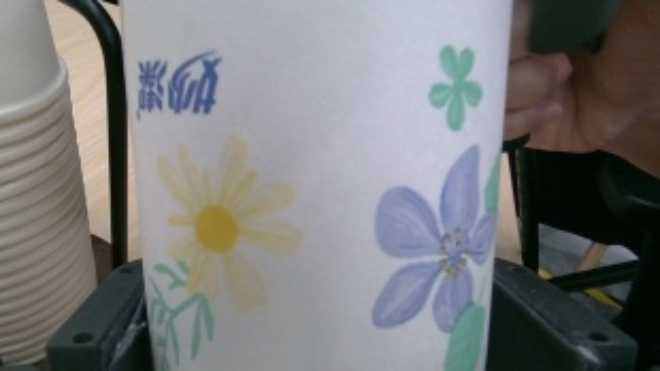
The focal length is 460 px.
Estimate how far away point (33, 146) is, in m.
0.127
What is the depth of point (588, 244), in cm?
158.2
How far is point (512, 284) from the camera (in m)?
0.073
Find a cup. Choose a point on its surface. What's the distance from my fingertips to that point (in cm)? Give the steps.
Where the fingertips would meet: pixel (312, 286), depth ≈ 11.4 cm
Cup: pixel (316, 256), depth ≈ 4.9 cm
Forward = object depth − fingertip depth = 4.9 − 11.4 = -6.5 cm
Right of the fingertips ≈ -0.5 cm
Down from the fingertips ≈ -0.7 cm
Total distance = √(forward² + right² + down²) = √((-6.5)² + (-0.5)² + (-0.7)²) = 6.6 cm
